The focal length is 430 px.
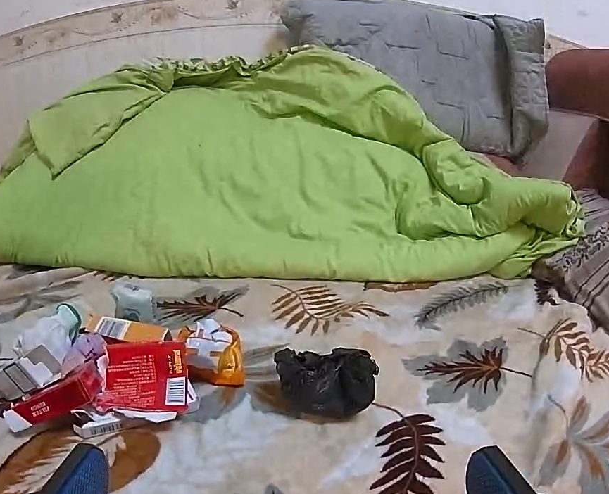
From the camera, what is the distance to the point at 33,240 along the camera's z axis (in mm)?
649

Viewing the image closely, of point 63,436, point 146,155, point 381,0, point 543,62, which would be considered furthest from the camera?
point 381,0

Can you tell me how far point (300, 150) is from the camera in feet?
2.648

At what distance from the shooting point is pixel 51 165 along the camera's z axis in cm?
71.0

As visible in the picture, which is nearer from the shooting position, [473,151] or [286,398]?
[286,398]

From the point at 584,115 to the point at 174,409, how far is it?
1052 mm

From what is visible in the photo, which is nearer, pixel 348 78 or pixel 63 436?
pixel 63 436

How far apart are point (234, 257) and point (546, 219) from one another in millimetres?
539

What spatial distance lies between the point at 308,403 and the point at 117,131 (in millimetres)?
658

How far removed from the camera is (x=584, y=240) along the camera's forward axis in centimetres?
66.8

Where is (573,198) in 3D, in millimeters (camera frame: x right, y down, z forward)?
(478, -107, 666)

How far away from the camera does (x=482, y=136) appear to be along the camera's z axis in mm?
961

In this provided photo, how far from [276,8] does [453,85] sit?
0.466 m

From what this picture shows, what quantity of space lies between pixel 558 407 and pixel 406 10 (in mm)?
911

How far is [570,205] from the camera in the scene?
2.139 feet

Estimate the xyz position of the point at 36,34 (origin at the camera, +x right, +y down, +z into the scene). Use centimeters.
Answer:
(-70.3, -61.7, 91.0)

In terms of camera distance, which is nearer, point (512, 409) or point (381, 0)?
point (512, 409)

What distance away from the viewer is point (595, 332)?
0.511 m

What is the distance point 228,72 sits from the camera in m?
0.935

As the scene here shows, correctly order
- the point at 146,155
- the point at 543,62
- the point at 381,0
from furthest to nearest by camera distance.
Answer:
the point at 381,0
the point at 543,62
the point at 146,155

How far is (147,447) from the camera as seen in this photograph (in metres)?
0.307

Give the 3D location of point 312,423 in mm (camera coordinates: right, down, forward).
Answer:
(8, 150, 348)

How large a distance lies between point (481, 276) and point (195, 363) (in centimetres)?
52.5
